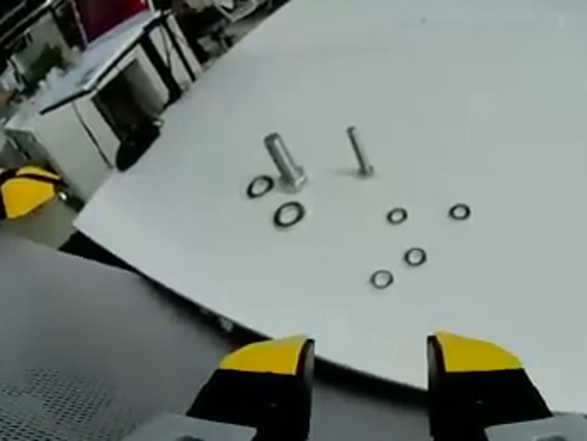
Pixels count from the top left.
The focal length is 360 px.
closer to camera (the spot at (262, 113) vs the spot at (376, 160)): The spot at (376, 160)
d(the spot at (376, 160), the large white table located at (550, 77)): 265 mm
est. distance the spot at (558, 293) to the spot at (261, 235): 287 mm
